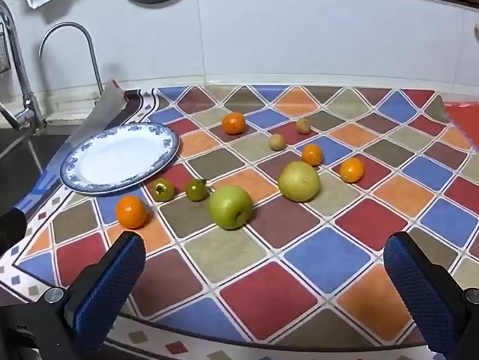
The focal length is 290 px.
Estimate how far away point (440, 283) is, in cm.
6.8
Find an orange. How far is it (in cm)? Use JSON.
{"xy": [130, 208], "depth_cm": 31.0}
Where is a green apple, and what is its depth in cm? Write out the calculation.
Pixel: (230, 206)
Edges: (218, 188), (242, 225)
Apparent size = sqrt((242 - 218)^2 + (225 - 188)^2) = 44 px
Real size ≈ 4.9 cm
Distance from the camera = focal length * real size / apparent size = 290 * 4.9 / 44 = 32.3 cm
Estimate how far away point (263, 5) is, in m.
0.544
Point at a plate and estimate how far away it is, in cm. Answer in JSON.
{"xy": [119, 156], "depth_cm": 46.1}
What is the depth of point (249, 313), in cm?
23.2
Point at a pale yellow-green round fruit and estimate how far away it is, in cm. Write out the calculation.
Pixel: (298, 180)
Edges: (282, 171), (317, 192)
Apparent size = sqrt((317 - 282)^2 + (192 - 171)^2) = 41 px
Real size ≈ 4.9 cm
Distance from the camera = focal length * real size / apparent size = 290 * 4.9 / 41 = 34.7 cm
